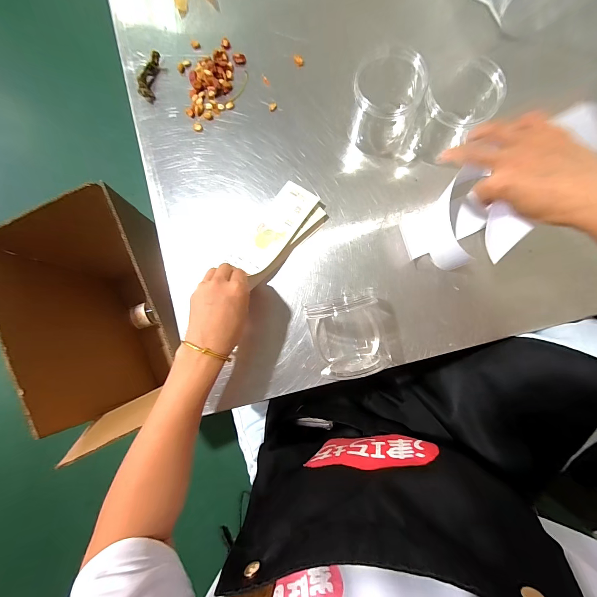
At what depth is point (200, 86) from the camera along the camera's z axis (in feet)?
1.476

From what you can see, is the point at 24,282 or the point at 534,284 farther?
the point at 24,282

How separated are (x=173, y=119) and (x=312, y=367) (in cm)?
41.8

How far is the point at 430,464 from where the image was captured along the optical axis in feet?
0.893

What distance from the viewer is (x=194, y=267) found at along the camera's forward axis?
1.376 feet

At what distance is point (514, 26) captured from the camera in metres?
0.414

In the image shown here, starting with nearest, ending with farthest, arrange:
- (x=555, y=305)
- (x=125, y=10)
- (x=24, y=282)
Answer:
(x=555, y=305) < (x=125, y=10) < (x=24, y=282)

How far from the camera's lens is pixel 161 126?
1.472ft

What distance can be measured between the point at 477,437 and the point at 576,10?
1.845 ft

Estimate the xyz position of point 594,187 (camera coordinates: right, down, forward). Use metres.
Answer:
(0.222, -0.083, 0.224)

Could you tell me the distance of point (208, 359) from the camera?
1.013 ft

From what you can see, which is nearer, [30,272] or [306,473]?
[306,473]

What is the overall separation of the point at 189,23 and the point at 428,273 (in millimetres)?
533

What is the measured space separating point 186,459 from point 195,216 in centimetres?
31.3

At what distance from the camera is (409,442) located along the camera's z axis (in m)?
0.312

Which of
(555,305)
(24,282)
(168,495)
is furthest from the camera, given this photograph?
(24,282)

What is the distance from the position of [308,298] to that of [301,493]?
221mm

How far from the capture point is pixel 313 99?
1.445 ft

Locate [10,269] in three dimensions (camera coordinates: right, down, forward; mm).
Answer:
(-701, -70, 728)

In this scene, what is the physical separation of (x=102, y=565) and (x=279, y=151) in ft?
1.593

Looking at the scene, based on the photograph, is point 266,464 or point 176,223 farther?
point 176,223

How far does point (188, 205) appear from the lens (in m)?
0.438

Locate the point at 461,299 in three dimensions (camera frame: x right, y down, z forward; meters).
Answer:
(0.216, 0.001, 0.396)
